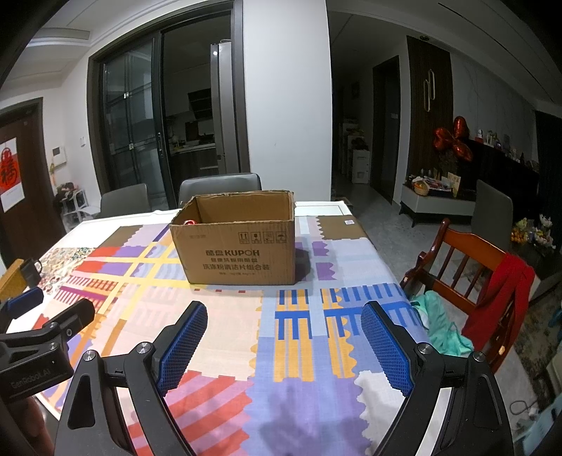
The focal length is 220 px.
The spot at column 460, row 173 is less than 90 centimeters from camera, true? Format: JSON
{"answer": false}

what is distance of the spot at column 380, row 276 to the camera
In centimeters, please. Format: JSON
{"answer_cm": 43.9}

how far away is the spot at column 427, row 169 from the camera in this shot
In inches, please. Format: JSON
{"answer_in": 82.7}

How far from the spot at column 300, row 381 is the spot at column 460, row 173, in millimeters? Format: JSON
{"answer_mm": 2939}

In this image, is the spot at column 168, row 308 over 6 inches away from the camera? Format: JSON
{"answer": true}

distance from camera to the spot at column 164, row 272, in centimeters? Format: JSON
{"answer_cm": 47.8}

